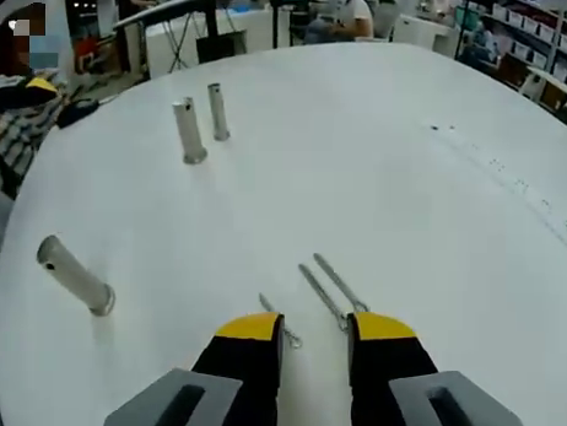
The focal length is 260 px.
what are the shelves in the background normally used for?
storing things
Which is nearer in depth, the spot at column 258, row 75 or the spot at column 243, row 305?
The spot at column 243, row 305
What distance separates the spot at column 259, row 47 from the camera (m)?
1.751 m
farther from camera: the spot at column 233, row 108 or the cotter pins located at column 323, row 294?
The spot at column 233, row 108
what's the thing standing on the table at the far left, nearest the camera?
it's a silver metal cylindrical pin with a hole near its top end.
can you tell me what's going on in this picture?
a gripper with black and yellow fingers is held over a white table with some metal pins on it, in a busy room with shelves and people in the background.
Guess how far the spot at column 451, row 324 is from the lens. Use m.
0.127 m
